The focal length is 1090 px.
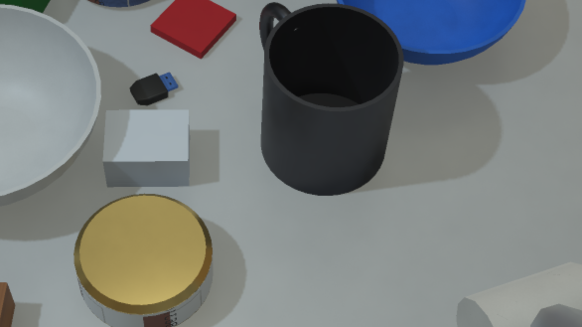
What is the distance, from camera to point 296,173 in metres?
0.723

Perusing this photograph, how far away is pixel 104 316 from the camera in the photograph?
2.179 feet

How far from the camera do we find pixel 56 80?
2.480 ft

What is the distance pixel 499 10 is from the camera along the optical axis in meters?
0.811

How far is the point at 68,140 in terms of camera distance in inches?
28.94

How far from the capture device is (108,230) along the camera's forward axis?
2.213 ft

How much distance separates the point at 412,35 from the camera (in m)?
0.817

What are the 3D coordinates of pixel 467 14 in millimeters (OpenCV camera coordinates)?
(133, -113, 830)

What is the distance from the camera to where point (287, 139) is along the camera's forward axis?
2.296 feet

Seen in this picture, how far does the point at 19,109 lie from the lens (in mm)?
761
